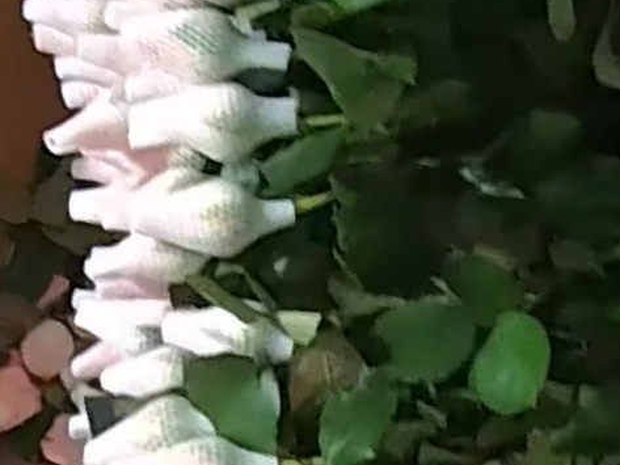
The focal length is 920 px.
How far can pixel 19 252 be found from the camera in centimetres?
75.2

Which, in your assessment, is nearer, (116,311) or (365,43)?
(365,43)

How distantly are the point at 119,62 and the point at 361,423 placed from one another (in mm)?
235

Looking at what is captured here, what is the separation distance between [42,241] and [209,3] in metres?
0.398

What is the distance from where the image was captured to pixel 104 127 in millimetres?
533

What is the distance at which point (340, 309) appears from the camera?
49.2 centimetres

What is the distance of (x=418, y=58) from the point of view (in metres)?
0.423

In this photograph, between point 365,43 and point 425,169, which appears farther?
point 425,169

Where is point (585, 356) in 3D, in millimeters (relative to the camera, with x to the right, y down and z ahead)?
(136, 61, 462)

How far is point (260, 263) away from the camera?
487mm

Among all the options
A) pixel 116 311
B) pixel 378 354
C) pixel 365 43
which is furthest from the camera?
pixel 116 311

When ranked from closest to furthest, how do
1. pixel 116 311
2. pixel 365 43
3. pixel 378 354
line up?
pixel 365 43 < pixel 378 354 < pixel 116 311

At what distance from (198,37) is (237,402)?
0.186 meters

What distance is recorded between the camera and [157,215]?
46.6 centimetres

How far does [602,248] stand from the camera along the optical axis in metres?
0.505

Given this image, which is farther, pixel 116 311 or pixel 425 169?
pixel 116 311

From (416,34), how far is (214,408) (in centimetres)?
21.5

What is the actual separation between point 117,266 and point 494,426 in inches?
8.48

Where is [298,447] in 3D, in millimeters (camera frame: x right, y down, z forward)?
(-6, 108, 467)

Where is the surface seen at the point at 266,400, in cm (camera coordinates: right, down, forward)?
(-2.2, 8.5, 46.9)

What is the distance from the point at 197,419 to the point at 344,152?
0.170 meters

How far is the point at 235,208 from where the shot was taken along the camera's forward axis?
46.8 cm

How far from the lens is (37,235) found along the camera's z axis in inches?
30.05
